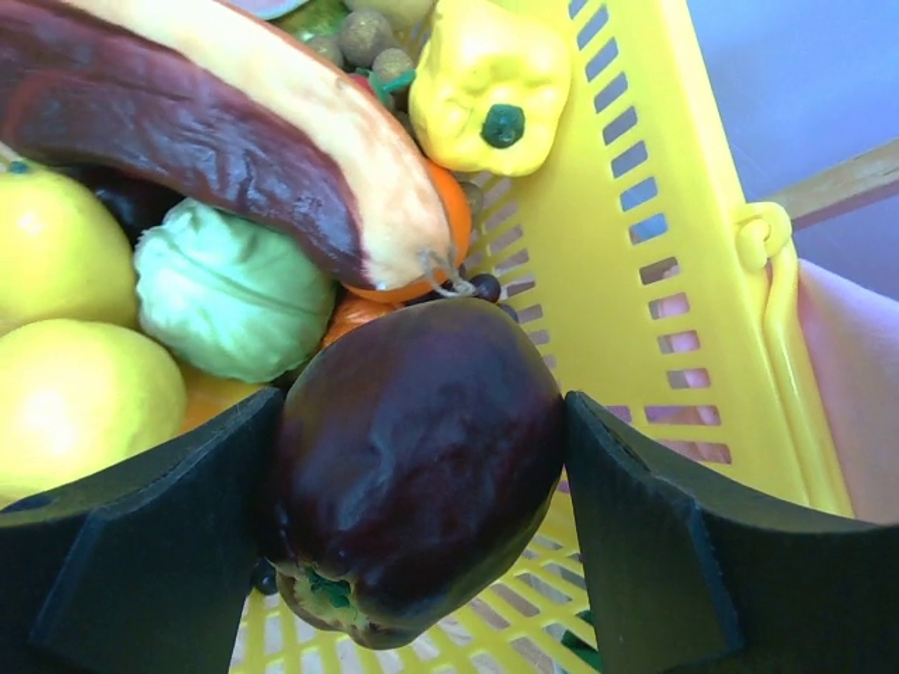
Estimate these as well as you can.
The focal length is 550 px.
Which is further into the scene, the yellow pepper near [489, 77] or the dark purple pepper near [415, 464]?
Looks like the yellow pepper.
Compute the depth of the green cabbage in camera coordinates.
Roughly 24.8 cm from the viewpoint.
Find the true width of the green cabbage.
My estimate is 9.4 cm.
will need to grip the dark purple pepper near [415, 464], how wide is it
Around 7.9 cm across.
Judging from the image, how far is the dark purple pepper near [415, 464] from the green cabbage near [232, 295]?
Best guess: 17.0 cm.
